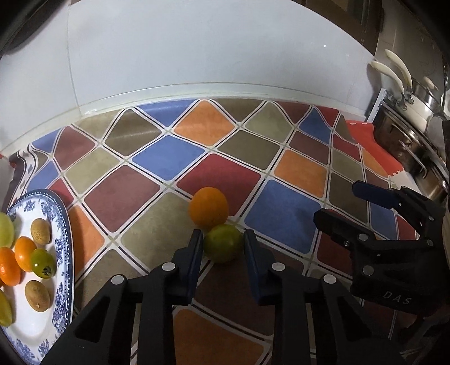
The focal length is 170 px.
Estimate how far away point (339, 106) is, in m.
0.333
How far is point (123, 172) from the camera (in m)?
0.176
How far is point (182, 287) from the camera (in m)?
0.070
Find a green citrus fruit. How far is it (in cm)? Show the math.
Pixel: (222, 246)
Endpoints: (223, 223), (223, 263)
Size in the image = 263 - 223 = 40 px
Physical size ≈ 2.9 cm
Distance from the camera = focal length * physical size / size in the image = 170 * 2.9 / 40 = 12.3 cm
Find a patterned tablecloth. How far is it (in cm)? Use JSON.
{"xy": [168, 157], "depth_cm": 19.9}
